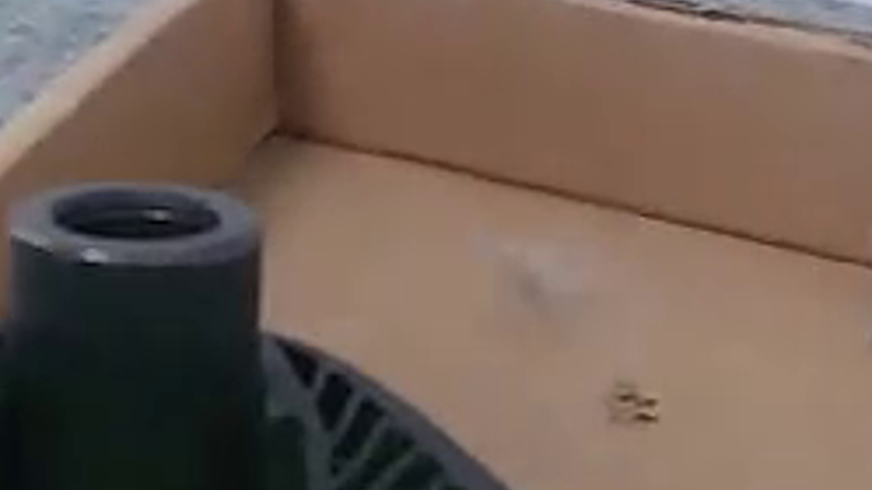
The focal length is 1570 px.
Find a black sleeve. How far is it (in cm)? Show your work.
Position in the image: (131, 372)
Edges: (1, 453), (264, 453)
Span in pixels = 264 - 1 = 263 px
Physical span ≈ 1.9 cm
Distance = focal length × physical span / span in pixels = 1570 × 1.9 / 263 = 11.3 cm
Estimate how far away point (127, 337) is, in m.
0.110
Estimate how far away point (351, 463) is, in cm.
10.5
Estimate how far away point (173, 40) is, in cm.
27.4
